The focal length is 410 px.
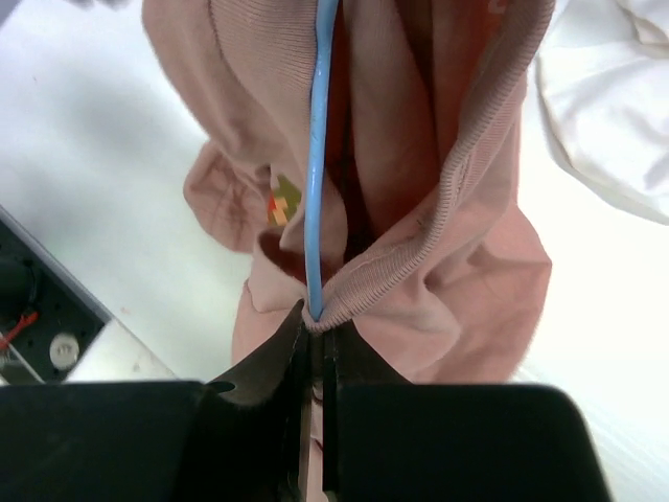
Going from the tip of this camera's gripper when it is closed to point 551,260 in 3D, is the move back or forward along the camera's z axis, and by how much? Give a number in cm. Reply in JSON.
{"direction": "forward", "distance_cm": 14.1}

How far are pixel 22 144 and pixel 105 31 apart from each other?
148 mm

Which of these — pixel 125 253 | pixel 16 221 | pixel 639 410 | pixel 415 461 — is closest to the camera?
pixel 415 461

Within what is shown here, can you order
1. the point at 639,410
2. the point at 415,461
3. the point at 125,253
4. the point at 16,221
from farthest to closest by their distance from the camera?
the point at 16,221, the point at 125,253, the point at 639,410, the point at 415,461

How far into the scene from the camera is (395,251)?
0.118 metres

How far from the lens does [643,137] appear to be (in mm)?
279

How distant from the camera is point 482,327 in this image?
286mm

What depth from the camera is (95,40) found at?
0.435 meters

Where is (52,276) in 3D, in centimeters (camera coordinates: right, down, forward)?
(-26.6, 2.1, 38.4)

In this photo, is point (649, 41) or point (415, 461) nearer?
point (415, 461)

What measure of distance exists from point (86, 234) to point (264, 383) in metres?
0.385

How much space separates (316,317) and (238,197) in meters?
0.236

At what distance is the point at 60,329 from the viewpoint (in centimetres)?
36.7

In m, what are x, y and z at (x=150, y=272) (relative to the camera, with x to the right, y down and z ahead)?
(-0.165, 0.016, 0.363)

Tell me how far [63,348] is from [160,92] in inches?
10.01

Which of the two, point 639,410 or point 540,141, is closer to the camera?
point 639,410

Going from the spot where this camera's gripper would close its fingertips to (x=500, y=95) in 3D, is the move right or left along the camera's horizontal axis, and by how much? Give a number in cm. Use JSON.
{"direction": "right", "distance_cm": 4.2}

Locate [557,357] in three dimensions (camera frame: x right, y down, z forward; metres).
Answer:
(0.150, 0.070, 0.278)

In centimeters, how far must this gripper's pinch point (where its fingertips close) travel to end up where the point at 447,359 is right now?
16.8

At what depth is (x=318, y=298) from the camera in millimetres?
116

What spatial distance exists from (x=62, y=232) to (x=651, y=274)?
1.616 feet

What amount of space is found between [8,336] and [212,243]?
0.209 m

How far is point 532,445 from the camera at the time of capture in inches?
1.21

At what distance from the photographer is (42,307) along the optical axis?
37.5 cm

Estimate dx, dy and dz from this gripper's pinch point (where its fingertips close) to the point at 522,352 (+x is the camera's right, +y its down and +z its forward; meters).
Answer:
(0.130, 0.047, 0.128)

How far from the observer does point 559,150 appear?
30.3 cm

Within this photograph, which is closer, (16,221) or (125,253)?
(125,253)
